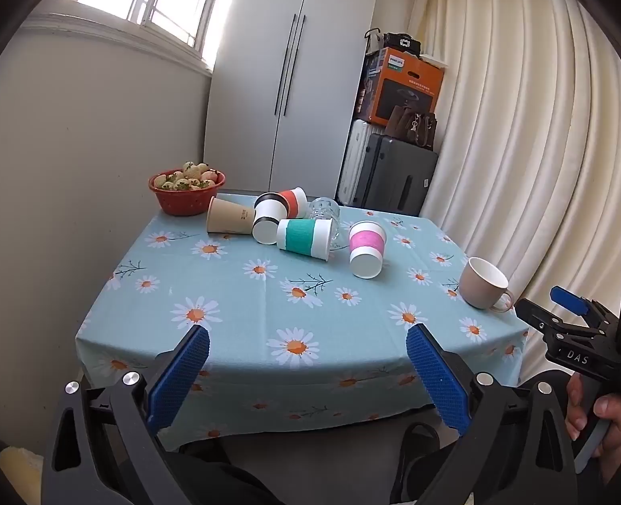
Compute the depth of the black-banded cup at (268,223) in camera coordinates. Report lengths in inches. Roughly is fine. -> 17
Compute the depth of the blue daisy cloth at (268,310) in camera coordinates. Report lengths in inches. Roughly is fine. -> 13
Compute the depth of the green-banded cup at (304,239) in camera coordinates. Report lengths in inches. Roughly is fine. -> 16
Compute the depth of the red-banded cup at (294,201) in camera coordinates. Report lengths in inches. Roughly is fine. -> 21
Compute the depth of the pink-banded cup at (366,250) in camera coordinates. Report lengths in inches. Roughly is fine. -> 16
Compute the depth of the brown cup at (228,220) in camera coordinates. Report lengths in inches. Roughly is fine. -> 17
